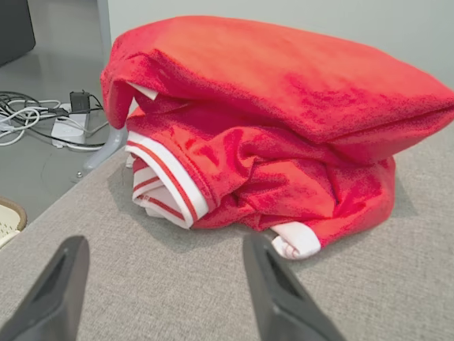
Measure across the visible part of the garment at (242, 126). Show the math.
Real size ~ 20.1 cm
Opposite edges: (102, 86), (394, 171)
Size in pixels = sqrt((394 - 102)**2 + (171 - 86)**2) = 304 px
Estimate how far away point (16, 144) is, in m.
1.16
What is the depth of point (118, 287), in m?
0.23
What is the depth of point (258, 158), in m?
0.23
